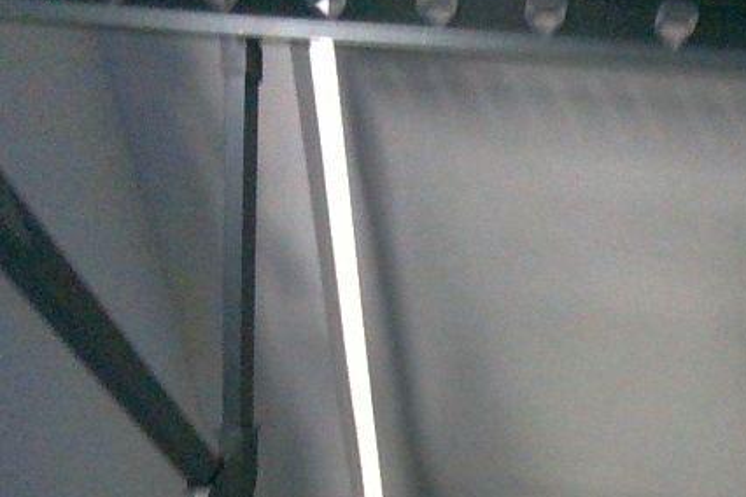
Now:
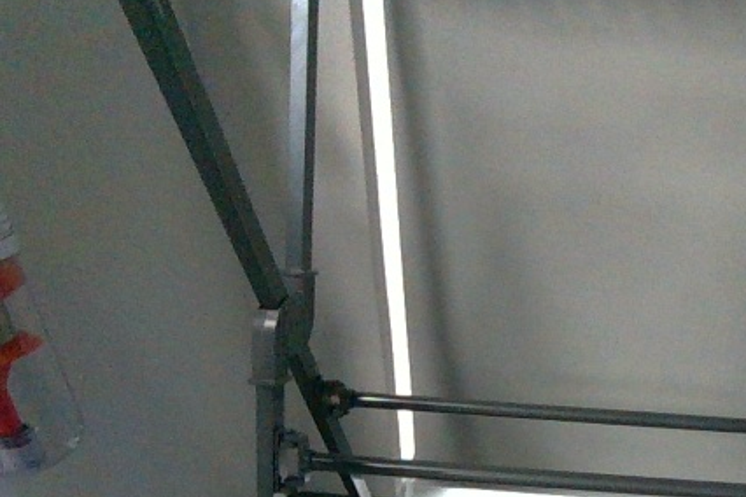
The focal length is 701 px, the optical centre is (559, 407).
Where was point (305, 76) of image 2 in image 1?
[239, 224]
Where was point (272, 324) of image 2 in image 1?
out of view
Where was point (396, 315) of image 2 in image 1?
[364, 429]
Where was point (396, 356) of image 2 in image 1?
[365, 468]
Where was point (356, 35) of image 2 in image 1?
[310, 150]
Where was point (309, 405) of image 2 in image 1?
out of view
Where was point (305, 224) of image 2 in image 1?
[244, 381]
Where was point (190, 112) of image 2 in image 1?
[79, 319]
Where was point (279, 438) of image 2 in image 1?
out of view
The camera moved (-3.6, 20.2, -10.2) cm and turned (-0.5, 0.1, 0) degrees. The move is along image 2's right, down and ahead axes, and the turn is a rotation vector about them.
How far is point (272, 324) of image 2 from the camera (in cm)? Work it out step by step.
In image 1: out of view, so can't triangulate
Estimated depth: about 87.7 cm
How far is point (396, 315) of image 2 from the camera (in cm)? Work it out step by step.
In image 1: (364, 429)
Lens distortion: small
Without the rotation = (364, 429) rotated by (0.5, -0.1, 0) degrees = (363, 423)
Parallax in y = 423 - 315 = 108 px
Pixels from centre = 423 - 407 = 16 px
Depth = (focal length * move down - pixels from centre * move ahead) / parallax = (701 * 20.2 - 16 * (-10.2)) / 108 = (14160.2 - (-163.2)) / 108 = 14323.4 / 108 = 132.6 cm
